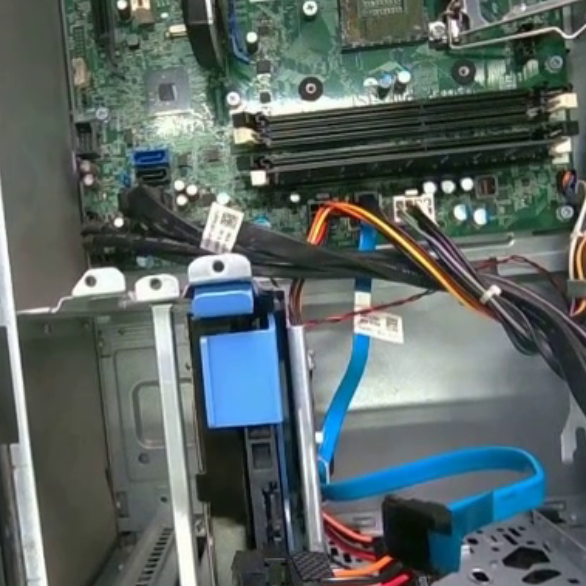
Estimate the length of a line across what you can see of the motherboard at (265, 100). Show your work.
Physical span ≈ 24.1 cm
Opposite edges: (73, 100), (572, 100)
Span in the image = 572 - 73 = 499 px
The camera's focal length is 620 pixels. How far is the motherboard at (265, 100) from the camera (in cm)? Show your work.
Distance from the camera = focal length · physical span / span in the image = 620 · 24.1 / 499 = 29.9 cm
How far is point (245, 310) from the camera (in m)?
0.17
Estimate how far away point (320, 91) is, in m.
0.30
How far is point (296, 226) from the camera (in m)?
0.31
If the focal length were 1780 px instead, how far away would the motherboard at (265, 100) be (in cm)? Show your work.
Distance from the camera = focal length · physical span / span in the image = 1780 · 24.1 / 499 = 86.0 cm
